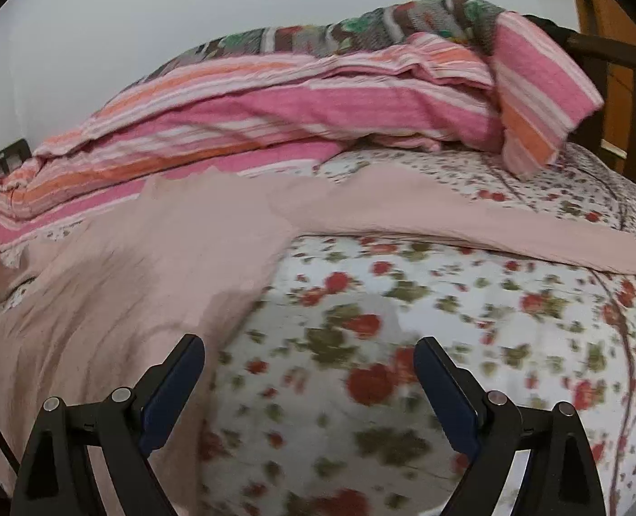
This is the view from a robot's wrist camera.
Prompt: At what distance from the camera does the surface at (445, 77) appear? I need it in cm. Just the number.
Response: 35.7

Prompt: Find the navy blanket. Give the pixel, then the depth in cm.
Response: no navy blanket in view

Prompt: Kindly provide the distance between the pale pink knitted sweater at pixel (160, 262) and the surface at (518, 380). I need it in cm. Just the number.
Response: 27.2

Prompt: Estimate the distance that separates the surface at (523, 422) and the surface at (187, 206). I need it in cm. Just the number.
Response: 36.6

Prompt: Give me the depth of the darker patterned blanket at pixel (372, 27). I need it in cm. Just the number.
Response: 42.5

